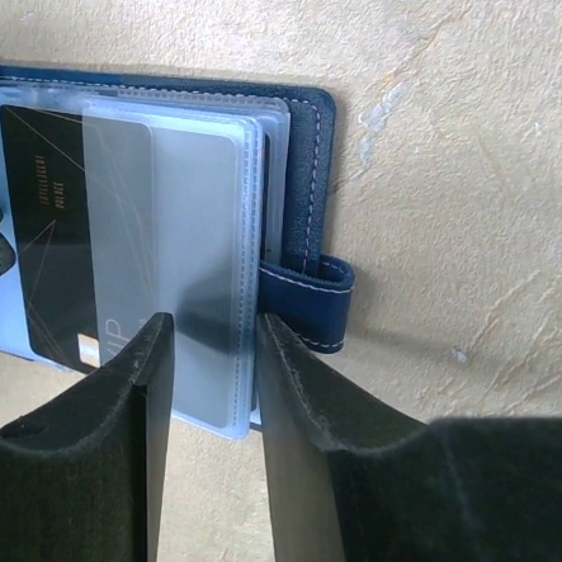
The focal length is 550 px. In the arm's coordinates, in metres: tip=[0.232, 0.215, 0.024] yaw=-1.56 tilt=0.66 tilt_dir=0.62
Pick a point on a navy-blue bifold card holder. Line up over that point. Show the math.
Navy-blue bifold card holder: at (151, 174)
Where the gripper would land: (213, 322)
Offset right in the picture ≈ -0.017 m
Offset up in the picture ≈ 0.039 m
Picture right, in the arm's axes = (cos(yaw), sin(yaw)) = (cos(-1.56), sin(-1.56)) = (0.011, -1.000)
Picture up, in the arm's axes = (-sin(yaw), cos(yaw)) = (1.000, 0.011)
Move = offset right × picture right + offset up × picture up = -0.017 × (0.011, -1.000) + 0.039 × (1.000, 0.011) = (0.039, 0.017) m
Goal = tip + move = (0.232, 0.215) + (0.039, 0.017) = (0.271, 0.232) m
Length of the move = √(0.039² + 0.017²) = 0.043 m
Lined up already (within 0.02 m)? 0.043 ≥ 0.02, so no
